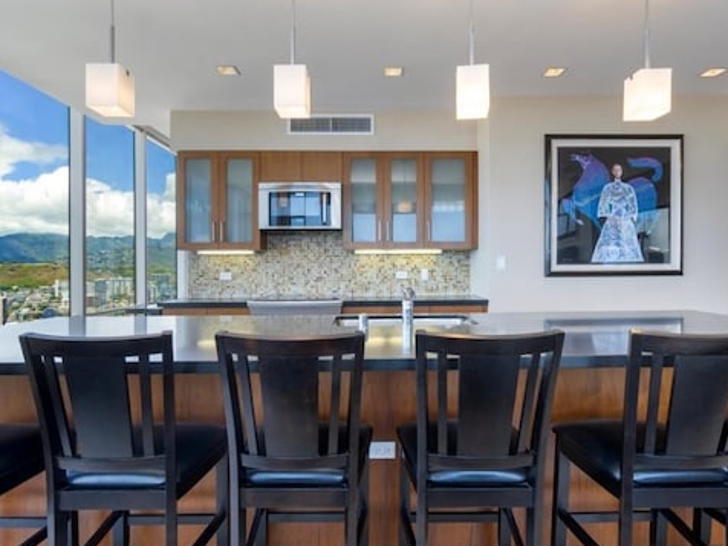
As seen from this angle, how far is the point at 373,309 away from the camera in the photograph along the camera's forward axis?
445 cm

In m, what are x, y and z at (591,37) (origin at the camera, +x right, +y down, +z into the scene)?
(1.42, -1.47, 2.98)

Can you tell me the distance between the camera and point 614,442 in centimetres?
158

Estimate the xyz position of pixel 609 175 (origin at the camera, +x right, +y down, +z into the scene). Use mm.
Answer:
(2100, -836, 4121)

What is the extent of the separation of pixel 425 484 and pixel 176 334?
1.26m

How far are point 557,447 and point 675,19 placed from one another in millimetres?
2513

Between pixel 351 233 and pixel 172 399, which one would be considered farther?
pixel 351 233

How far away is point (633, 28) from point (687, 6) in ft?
1.01

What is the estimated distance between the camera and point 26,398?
2068 mm

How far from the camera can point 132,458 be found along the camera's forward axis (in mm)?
1501

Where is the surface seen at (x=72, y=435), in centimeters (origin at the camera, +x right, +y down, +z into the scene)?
(-91, 51, 164)

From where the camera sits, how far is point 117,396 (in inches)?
57.4

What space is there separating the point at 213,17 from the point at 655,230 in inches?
147

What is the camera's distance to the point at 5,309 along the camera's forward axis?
3756mm

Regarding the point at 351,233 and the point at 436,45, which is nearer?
the point at 436,45

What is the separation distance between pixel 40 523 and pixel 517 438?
1.70 meters

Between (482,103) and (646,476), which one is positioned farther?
(482,103)

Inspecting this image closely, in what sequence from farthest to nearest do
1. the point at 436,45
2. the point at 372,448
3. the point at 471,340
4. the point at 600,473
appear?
1. the point at 436,45
2. the point at 372,448
3. the point at 600,473
4. the point at 471,340

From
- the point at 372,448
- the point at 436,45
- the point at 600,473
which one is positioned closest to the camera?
the point at 600,473

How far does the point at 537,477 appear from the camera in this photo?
1.49 m

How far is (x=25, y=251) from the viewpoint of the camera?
3971 millimetres

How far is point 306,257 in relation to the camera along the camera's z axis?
4.94 m

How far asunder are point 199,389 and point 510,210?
120 inches
